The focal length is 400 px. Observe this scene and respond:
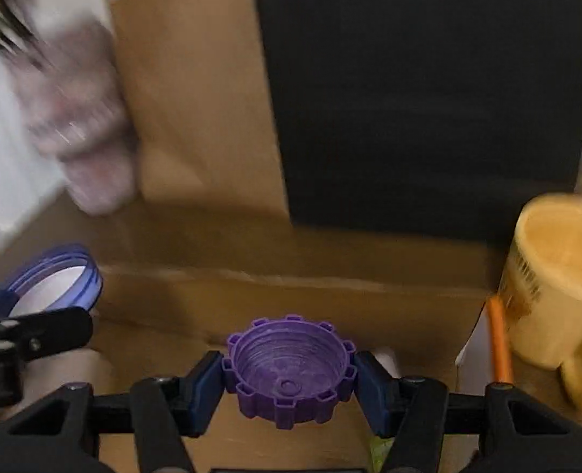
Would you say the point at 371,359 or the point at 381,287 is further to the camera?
the point at 381,287

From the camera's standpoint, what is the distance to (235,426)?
0.231 metres

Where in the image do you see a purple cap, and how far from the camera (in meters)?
[289, 376], 0.135 meters

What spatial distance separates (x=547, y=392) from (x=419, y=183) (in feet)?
0.613

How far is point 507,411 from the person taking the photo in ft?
0.236

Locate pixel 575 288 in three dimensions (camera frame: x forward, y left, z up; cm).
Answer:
(18.0, -15.8, -2.6)

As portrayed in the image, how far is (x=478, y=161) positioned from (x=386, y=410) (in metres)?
0.242

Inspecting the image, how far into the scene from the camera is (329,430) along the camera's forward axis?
0.220 m

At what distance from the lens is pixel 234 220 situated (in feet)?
1.338

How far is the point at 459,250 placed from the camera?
12.72 inches

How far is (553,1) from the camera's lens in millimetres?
186

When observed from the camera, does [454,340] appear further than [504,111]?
No

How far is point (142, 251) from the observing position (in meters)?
0.396

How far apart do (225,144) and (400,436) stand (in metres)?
0.351

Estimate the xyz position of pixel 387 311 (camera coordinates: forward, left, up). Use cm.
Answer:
(21.8, -5.5, -4.2)

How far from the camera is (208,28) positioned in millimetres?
326

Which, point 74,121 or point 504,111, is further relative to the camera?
point 74,121

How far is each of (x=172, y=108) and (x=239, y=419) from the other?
0.309 meters
